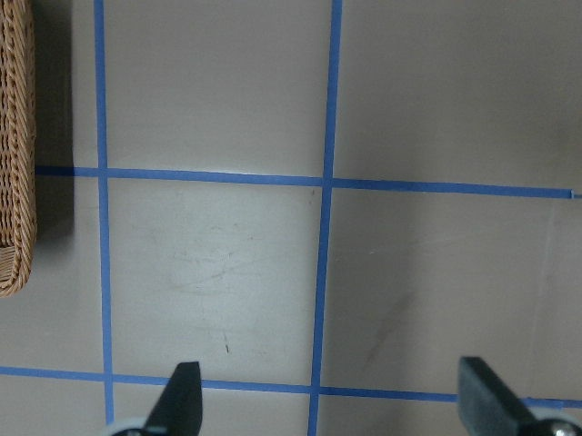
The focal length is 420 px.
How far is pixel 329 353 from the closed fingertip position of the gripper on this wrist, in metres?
0.329

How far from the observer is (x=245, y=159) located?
44.2 centimetres

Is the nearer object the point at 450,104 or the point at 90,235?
the point at 450,104

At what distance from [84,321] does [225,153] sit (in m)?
0.252

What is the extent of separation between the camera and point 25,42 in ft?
1.261

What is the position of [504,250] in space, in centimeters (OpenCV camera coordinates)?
(22.3, 3.5, 44.9)

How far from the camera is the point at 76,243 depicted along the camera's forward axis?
46.3 centimetres

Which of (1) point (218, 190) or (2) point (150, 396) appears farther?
(2) point (150, 396)

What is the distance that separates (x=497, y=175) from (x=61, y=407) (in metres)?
0.560

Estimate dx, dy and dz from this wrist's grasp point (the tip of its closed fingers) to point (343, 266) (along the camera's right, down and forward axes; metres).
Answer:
(0.041, -0.005, 0.297)

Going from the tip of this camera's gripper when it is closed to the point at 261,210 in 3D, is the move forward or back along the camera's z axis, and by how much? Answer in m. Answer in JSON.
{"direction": "forward", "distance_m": 0.290}

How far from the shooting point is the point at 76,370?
488mm

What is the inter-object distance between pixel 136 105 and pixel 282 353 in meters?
0.312

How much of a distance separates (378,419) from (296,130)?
341mm

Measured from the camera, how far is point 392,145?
43.5 centimetres

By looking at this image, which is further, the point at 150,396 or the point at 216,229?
the point at 150,396

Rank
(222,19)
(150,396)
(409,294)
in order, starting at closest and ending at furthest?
(222,19) → (409,294) → (150,396)

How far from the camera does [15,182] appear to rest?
39.5cm

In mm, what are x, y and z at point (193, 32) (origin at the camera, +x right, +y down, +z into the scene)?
(-102, -186, 423)

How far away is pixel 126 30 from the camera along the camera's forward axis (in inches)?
16.72

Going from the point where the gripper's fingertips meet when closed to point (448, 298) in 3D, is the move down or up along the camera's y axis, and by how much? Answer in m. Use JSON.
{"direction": "down", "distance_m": 0.030}

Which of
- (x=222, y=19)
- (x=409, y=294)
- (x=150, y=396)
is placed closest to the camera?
(x=222, y=19)

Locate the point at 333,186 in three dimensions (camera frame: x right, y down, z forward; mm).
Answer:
(40, -32, 444)

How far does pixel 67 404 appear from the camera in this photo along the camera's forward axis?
495 millimetres

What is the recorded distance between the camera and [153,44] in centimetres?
42.6

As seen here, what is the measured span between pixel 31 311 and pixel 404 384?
432mm

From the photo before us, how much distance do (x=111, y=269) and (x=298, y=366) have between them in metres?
0.236
